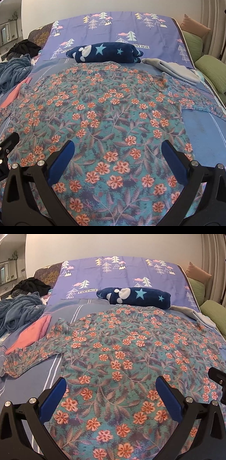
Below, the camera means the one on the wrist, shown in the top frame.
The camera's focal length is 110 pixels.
Question: How far off is the grey folded cloth located at (175, 70) from whoever took this picture?
Answer: Roughly 13.2 inches.

Question: The spot at (134, 93) nearer to the lens than the spot at (202, 89)? Reply YES or NO.
Answer: YES.

Question: Which one is less deep in the scene, the spot at (61, 62) or the spot at (35, 62)?
Answer: The spot at (61, 62).

